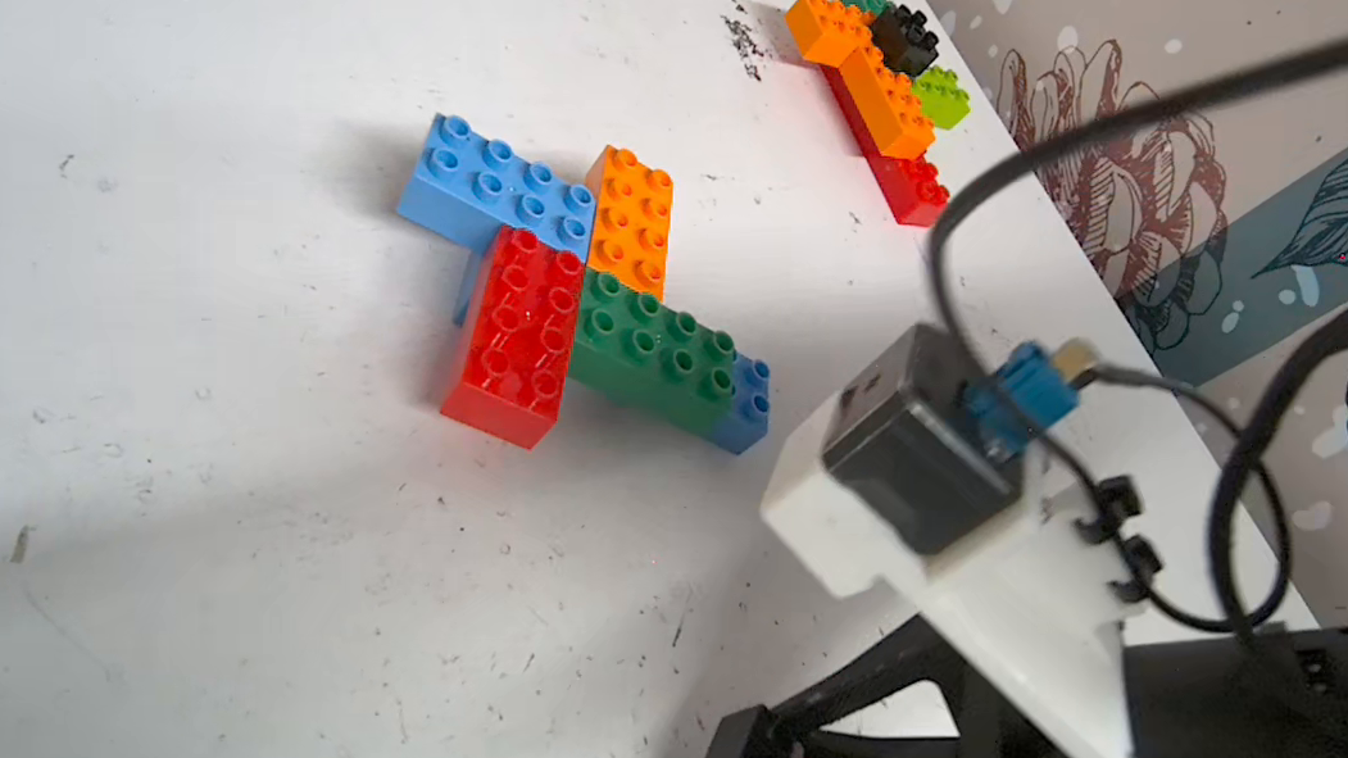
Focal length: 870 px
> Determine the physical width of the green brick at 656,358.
Around 1.4 inches.
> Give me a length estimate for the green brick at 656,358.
Around 2.4 inches.
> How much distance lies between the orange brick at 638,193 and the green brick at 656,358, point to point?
Around 2.8 inches.
